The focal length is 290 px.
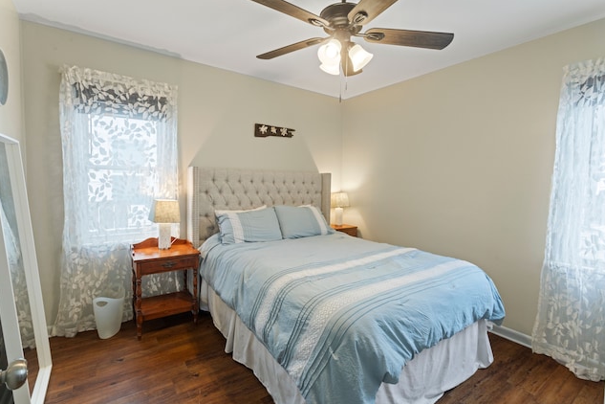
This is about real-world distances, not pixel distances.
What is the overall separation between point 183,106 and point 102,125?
0.74 m

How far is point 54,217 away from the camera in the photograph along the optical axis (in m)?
2.38

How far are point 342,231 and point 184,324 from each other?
2.06m

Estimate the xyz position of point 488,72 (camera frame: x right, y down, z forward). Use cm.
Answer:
(172, -119, 269)

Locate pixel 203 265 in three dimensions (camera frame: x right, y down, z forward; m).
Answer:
(-0.93, 0.59, 2.72)

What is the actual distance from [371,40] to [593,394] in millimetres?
2691

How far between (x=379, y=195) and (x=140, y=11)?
298cm

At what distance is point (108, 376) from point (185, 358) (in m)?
0.49

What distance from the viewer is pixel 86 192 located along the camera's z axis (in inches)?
95.7

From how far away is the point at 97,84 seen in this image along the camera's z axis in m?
2.43

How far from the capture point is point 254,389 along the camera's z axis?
1868 millimetres

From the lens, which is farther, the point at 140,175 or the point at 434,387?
the point at 140,175

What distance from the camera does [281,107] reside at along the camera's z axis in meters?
3.62

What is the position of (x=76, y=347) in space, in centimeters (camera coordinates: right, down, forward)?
(-176, 114, 227)

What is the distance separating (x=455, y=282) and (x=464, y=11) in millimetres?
1867

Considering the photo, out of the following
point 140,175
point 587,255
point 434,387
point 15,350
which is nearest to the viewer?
point 15,350

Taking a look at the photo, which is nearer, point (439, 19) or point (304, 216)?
point (439, 19)

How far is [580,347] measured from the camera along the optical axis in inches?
84.2

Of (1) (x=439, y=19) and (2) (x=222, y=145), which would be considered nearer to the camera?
(1) (x=439, y=19)

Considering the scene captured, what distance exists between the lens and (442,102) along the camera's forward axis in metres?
3.04

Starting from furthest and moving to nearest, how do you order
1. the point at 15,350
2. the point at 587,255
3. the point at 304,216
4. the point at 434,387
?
the point at 304,216 → the point at 587,255 → the point at 434,387 → the point at 15,350

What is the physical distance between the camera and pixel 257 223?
2872mm

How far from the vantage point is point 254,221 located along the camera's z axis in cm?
288
